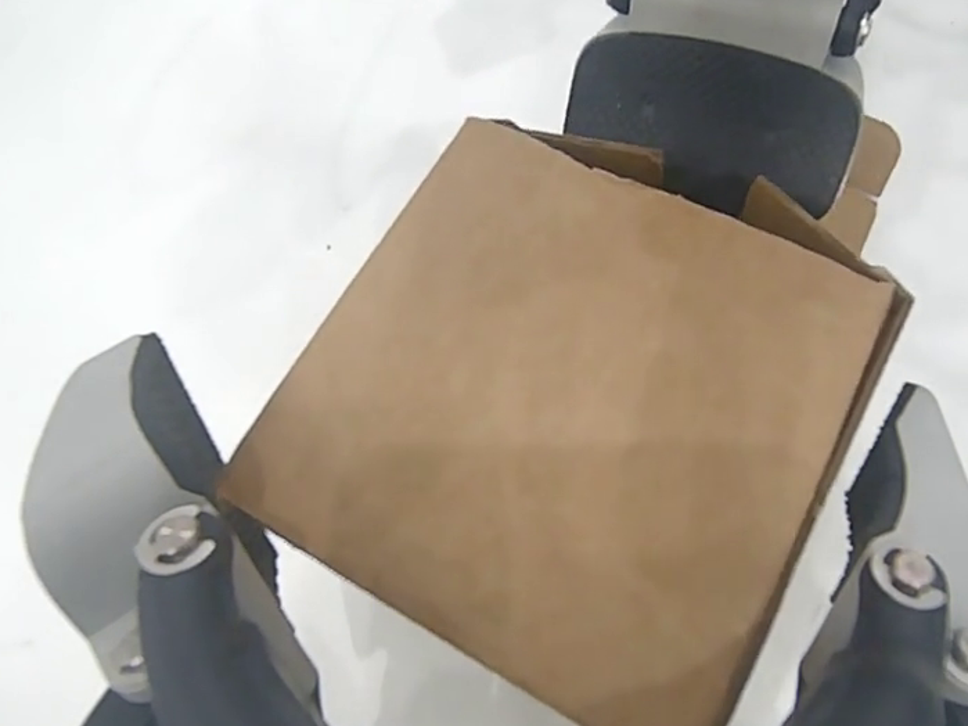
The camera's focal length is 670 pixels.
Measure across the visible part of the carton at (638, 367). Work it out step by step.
Real size ~ 8.2 cm
Edge pixels: (398, 217), (829, 486)
Apparent size = sqrt((829 - 398)**2 + (486 - 217)**2) = 508 px
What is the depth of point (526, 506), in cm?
9.3
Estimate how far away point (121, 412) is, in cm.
8.5
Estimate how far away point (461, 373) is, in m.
0.10
